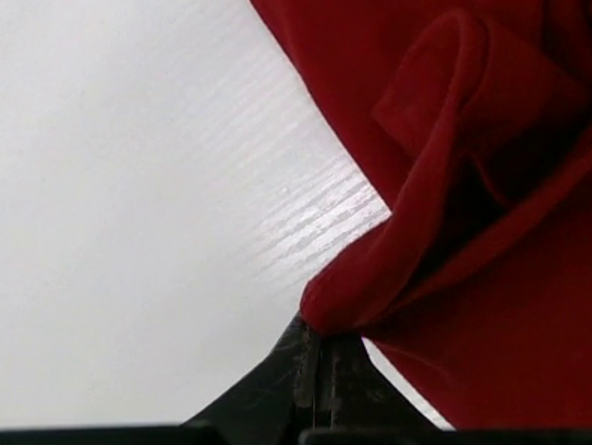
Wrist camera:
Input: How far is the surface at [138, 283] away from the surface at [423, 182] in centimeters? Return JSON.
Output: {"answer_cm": 16.5}
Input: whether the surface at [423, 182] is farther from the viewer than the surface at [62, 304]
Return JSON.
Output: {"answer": false}
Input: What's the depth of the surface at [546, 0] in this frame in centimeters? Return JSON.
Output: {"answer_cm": 15.8}
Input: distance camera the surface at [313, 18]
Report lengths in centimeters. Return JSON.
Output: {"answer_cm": 19.5}
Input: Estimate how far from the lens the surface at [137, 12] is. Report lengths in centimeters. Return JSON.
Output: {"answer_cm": 23.8}
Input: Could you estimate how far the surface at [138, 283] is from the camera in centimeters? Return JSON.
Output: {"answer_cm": 26.7}
